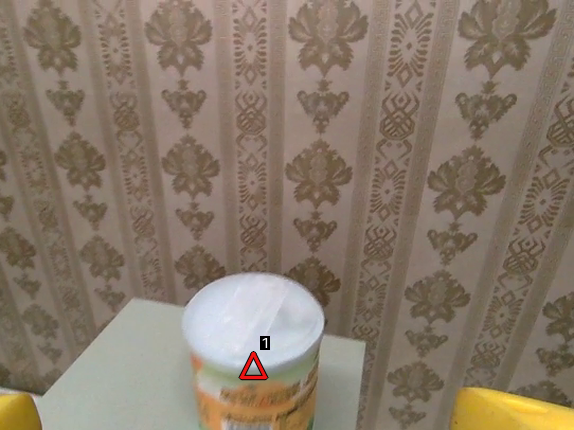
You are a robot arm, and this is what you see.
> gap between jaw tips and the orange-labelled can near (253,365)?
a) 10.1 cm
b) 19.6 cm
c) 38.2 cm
a
